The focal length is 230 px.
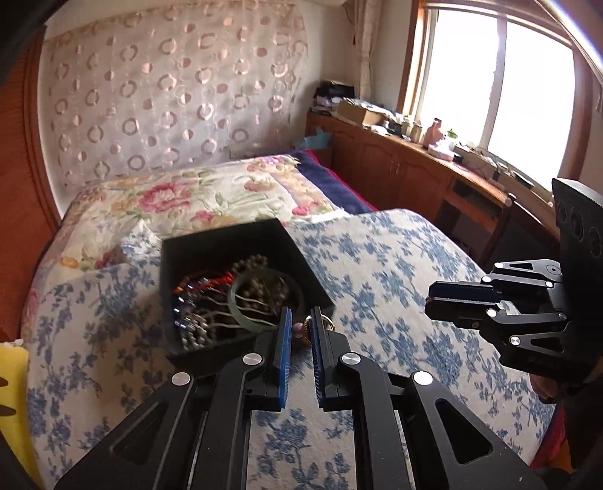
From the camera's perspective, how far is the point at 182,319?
0.179 m

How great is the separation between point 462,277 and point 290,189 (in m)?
0.900

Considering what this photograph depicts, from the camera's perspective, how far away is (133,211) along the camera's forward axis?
2.688 feet

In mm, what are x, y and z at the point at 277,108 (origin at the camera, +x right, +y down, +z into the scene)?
(-208, -1330, 1772)

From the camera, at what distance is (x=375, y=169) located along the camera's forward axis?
151.5cm

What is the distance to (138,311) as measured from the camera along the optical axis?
0.653 feet

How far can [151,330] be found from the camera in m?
0.187

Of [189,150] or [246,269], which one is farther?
[189,150]

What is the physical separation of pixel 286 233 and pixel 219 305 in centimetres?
9.6

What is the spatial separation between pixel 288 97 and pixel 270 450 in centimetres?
226.8

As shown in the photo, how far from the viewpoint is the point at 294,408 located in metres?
0.158

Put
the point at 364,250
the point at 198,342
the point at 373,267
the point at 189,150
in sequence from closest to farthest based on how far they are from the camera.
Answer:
the point at 198,342
the point at 373,267
the point at 364,250
the point at 189,150

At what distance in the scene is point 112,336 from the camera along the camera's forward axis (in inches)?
6.68

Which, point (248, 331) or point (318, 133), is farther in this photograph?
point (318, 133)

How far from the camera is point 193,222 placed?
2.556 feet

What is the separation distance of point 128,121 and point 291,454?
2103 millimetres

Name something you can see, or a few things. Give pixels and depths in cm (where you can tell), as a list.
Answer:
- pink bead (302,331)
- green bangle (239,316)
- wooden cabinet (407,166): 127.9 cm
- floral quilt (211,192): 97.8 cm
- black jewelry box (177,264): 22.1 cm

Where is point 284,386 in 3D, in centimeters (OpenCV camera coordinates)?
(-0.6, 4.5, 7.2)
